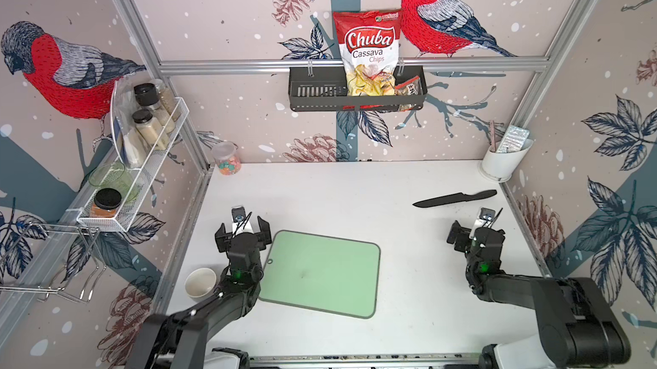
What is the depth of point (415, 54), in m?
0.96
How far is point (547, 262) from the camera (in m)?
0.99
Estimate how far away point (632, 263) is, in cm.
71.4
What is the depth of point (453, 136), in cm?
121.1
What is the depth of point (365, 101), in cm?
89.0
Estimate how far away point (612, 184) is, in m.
0.75
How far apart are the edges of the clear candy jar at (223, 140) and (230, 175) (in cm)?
13.5
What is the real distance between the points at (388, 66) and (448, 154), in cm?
53.4
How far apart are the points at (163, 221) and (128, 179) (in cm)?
35.2
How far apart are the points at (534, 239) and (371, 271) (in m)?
0.58
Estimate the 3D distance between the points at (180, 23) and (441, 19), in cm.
74.1
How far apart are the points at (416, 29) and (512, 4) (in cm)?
25.8
